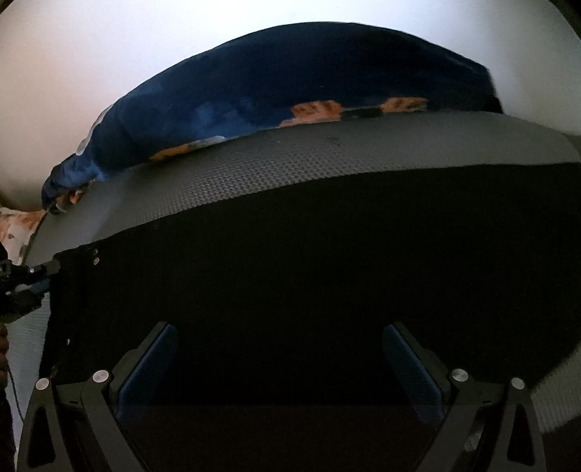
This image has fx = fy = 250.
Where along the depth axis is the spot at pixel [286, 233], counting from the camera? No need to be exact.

7 inches

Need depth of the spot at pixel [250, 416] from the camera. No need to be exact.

5 inches

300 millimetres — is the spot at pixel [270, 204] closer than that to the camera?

Yep

